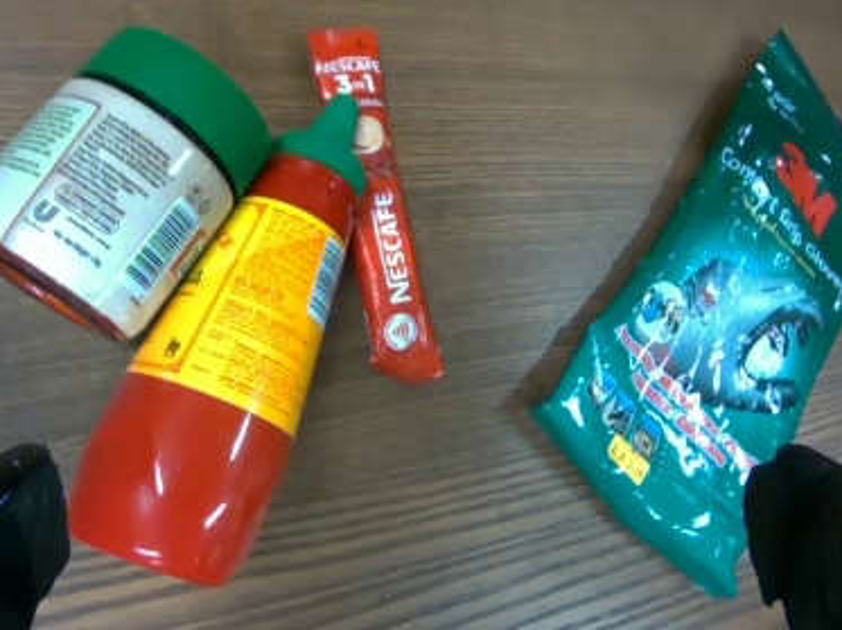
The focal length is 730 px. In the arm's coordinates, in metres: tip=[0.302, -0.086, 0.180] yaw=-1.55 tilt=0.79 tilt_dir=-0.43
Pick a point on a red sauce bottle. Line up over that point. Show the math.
Red sauce bottle: pixel (186, 457)
Spot straight below the gripper: (227, 436)
Error right in the picture ≈ -0.011 m
Error up in the picture ≈ -0.006 m
Picture right, in the arm's axes = (cos(yaw), sin(yaw)) = (cos(-1.55), sin(-1.55)) = (0.021, -1.000)
Picture up, in the arm's axes = (-sin(yaw), cos(yaw)) = (1.000, 0.021)
Move = error right · picture right + error up · picture up = -0.011 · (0.021, -1.000) + (-0.006) · (1.000, 0.021) = (-0.006, 0.011) m
New position = tip + move = (0.302, -0.086) + (-0.006, 0.011) = (0.296, -0.075) m
Length of the move = √((-0.006)² + 0.011²) = 0.013 m
Already lined up (within 0.02 m)? 0.013 < 0.02, so yes
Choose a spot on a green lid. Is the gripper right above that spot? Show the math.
Green lid: pixel (141, 62)
Spot straight below the gripper: (227, 436)
Error right in the picture ≈ -0.035 m
Error up in the picture ≈ 0.111 m
Picture right, in the arm's axes = (cos(yaw), sin(yaw)) = (cos(-1.55), sin(-1.55)) = (0.021, -1.000)
Picture up, in the arm's axes = (-sin(yaw), cos(yaw)) = (1.000, 0.021)
Move = error right · picture right + error up · picture up = -0.035 · (0.021, -1.000) + 0.111 · (1.000, 0.021) = (0.110, 0.037) m
New position = tip + move = (0.302, -0.086) + (0.110, 0.037) = (0.412, -0.049) m
Length of the move = √(0.110² + 0.037²) = 0.116 m
Lined up (within 0.02 m)? 0.116 ≥ 0.02, so no
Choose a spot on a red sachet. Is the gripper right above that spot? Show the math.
Red sachet: pixel (341, 46)
Spot straight below the gripper: (227, 436)
Error right in the picture ≈ 0.046 m
Error up in the picture ≈ 0.159 m
Picture right, in the arm's axes = (cos(yaw), sin(yaw)) = (cos(-1.55), sin(-1.55)) = (0.021, -1.000)
Picture up, in the arm's axes = (-sin(yaw), cos(yaw)) = (1.000, 0.021)
Move = error right · picture right + error up · picture up = 0.046 · (0.021, -1.000) + 0.159 · (1.000, 0.021) = (0.160, -0.043) m
New position = tip + move = (0.302, -0.086) + (0.160, -0.043) = (0.462, -0.129) m
Length of the move = √(0.160² + (-0.043)²) = 0.166 m
Lined up (within 0.02 m)? 0.166 ≥ 0.02, so no
